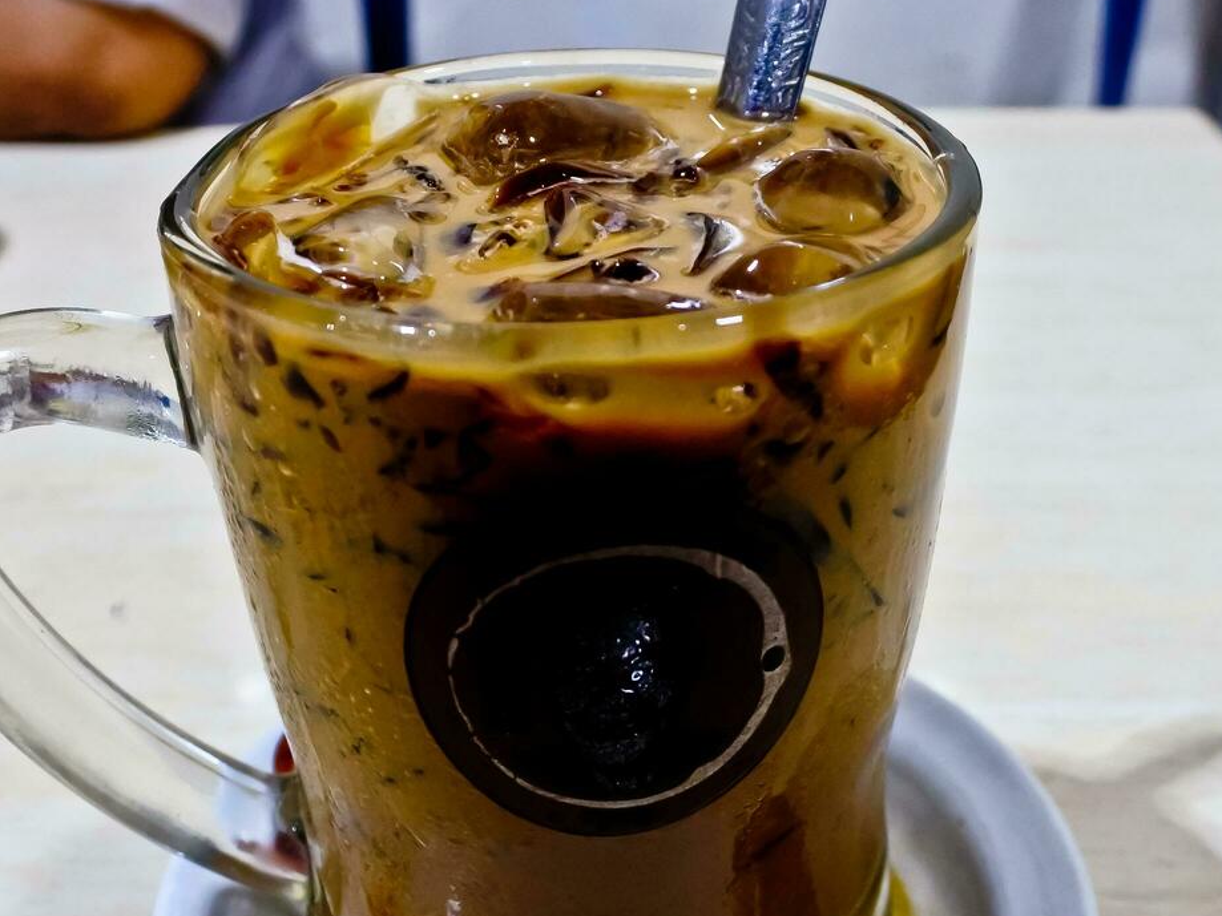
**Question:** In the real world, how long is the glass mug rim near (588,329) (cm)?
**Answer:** approx. 8.7cm

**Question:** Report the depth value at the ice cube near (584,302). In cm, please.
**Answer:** approx. 21.9cm

